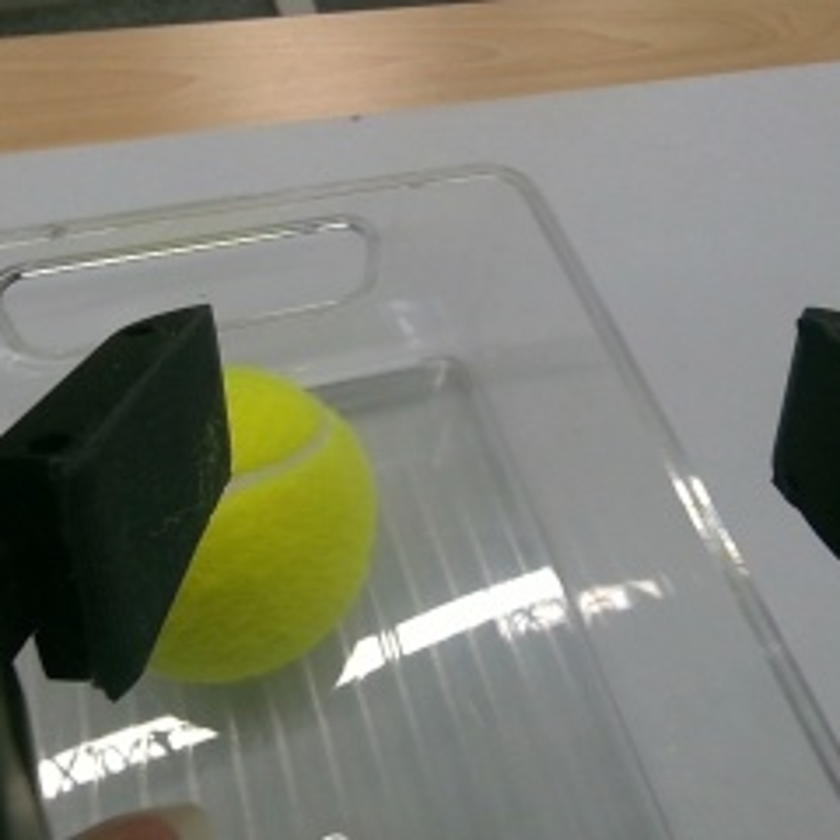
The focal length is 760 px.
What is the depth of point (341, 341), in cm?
24.2
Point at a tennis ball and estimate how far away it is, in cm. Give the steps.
Position in the image: (278, 568)
Opposite edges: (243, 677), (314, 399)
Apparent size = √((314 - 243)² + (677 - 399)²) = 287 px
True size ≈ 6.2 cm
Depth = focal length × true size / apparent size = 760 × 6.2 / 287 = 16.4 cm
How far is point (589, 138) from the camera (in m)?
0.314
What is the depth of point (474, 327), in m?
0.252
